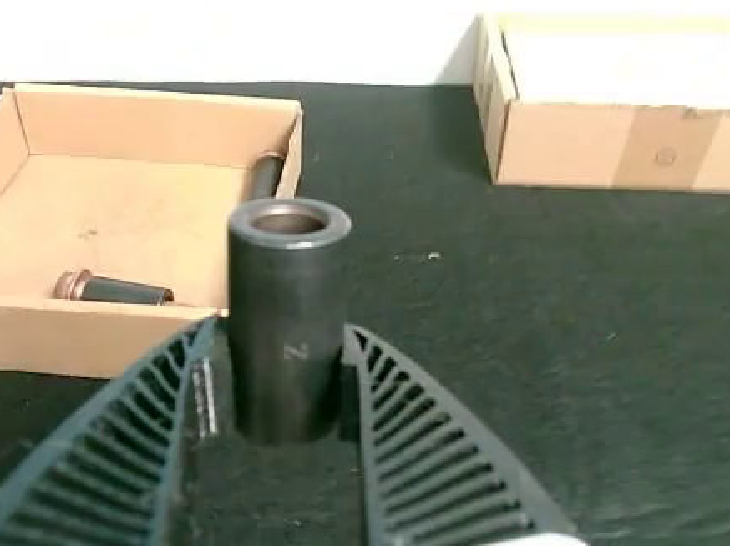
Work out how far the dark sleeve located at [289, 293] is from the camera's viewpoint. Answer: Approximately 11 cm.
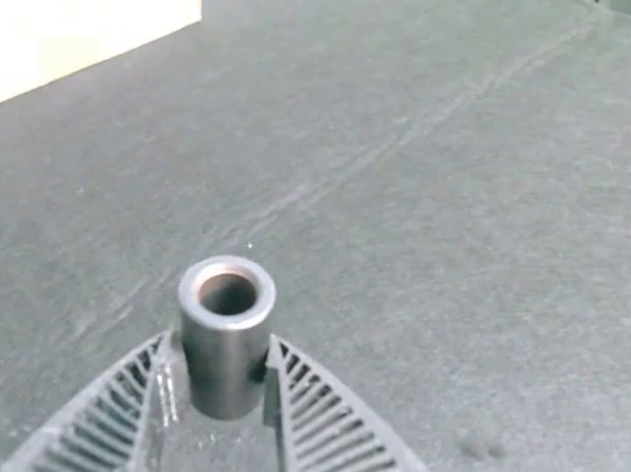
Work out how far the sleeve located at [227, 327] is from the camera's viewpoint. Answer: Approximately 11 cm.
